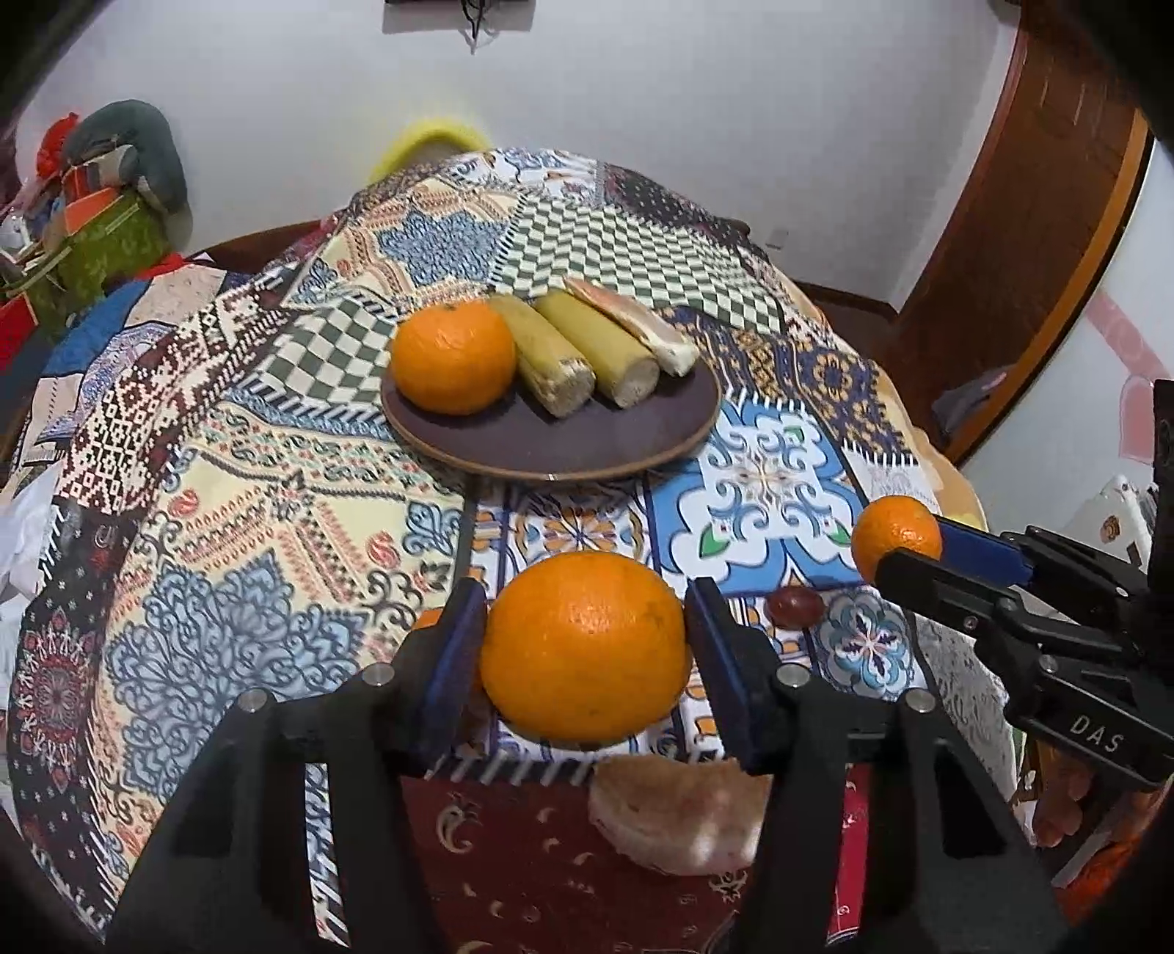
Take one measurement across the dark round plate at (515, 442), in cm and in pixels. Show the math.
Actual size ≈ 15.8 cm
Edges: (396, 431), (716, 417)
Size in pixels = sqrt((716 - 396)^2 + (431 - 417)^2) = 320 px
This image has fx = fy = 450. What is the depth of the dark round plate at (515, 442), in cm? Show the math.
Distance from the camera = focal length * actual size / size in pixels = 450 * 15.8 / 320 = 22.2 cm
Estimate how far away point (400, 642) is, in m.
0.15
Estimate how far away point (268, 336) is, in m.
0.24
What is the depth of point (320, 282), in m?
0.30
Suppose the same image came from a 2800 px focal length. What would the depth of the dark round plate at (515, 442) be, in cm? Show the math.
Distance from the camera = focal length * actual size / size in pixels = 2800 * 15.8 / 320 = 138.2 cm
